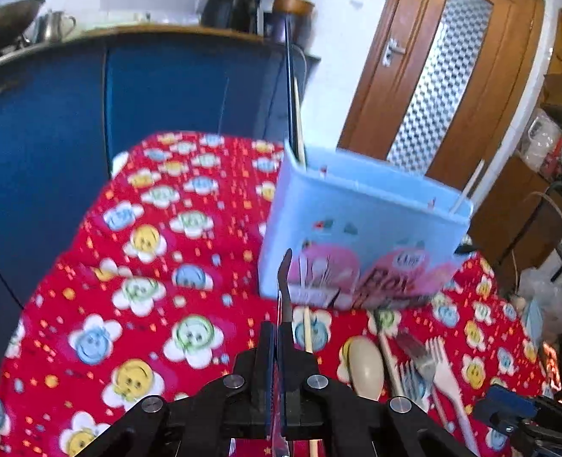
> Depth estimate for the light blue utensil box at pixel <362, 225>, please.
6.5 in
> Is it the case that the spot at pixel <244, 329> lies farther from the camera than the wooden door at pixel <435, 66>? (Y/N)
N
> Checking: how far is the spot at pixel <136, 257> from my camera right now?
8.2 in
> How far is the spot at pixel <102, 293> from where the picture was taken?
6.5 in
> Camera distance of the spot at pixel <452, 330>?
8.5 in
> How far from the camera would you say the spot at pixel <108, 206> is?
9.3 in
